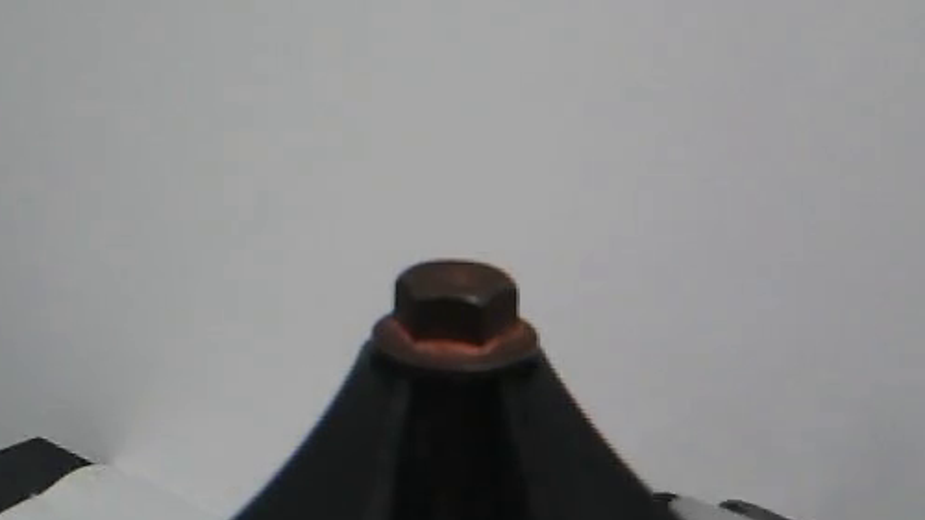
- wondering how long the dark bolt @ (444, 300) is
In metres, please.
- 0.015 m
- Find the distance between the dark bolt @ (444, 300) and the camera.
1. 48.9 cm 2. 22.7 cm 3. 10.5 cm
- 3.
